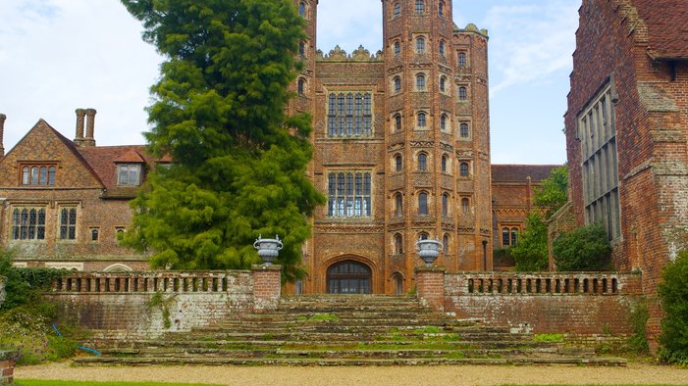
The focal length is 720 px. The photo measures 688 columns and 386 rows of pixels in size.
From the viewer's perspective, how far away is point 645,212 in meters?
18.1

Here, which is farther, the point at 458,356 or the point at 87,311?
the point at 87,311

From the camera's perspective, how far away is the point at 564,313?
1829cm

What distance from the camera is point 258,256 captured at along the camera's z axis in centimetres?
1980

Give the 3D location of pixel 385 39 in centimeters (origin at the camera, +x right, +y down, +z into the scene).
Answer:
(218, -810, 3789)

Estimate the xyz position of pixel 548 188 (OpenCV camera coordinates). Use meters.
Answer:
(11.90, -0.26, 41.66)

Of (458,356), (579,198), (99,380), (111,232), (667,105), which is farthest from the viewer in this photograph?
(111,232)

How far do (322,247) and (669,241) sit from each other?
20.5 m

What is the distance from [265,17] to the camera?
21.4m

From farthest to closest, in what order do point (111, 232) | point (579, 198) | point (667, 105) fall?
point (111, 232)
point (579, 198)
point (667, 105)

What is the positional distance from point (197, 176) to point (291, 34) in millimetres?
5159

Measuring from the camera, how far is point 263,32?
21385 mm

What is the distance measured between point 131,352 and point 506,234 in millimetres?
34111

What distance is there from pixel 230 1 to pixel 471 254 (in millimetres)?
19909

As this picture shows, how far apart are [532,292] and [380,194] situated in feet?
60.0

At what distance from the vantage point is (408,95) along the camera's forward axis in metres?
36.3

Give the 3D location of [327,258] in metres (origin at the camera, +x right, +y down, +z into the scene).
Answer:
(-0.82, 3.22, 35.39)

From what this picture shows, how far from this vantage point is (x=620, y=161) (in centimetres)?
1980

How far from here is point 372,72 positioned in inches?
1486

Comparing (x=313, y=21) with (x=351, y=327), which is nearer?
(x=351, y=327)

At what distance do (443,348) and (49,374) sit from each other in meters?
7.53

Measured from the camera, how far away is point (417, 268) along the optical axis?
1888 cm

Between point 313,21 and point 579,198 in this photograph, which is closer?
point 579,198
